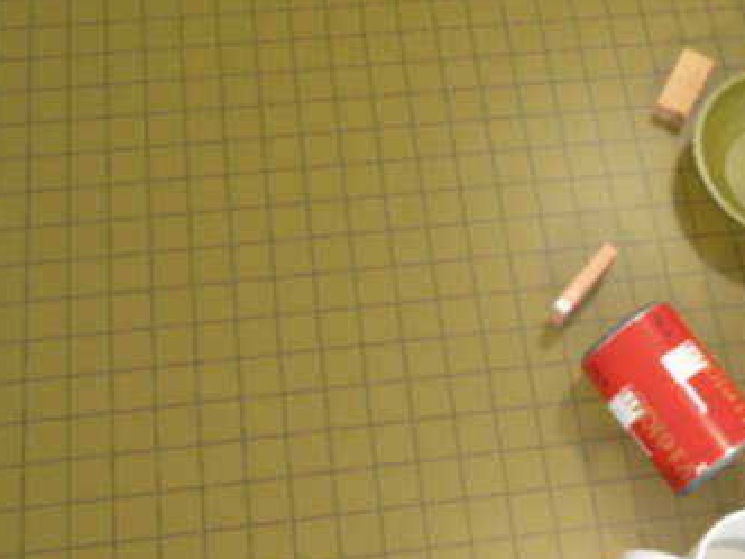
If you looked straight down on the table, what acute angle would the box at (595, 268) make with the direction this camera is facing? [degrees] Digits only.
39

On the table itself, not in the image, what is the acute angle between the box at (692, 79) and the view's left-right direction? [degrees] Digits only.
61

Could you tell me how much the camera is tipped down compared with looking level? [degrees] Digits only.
68

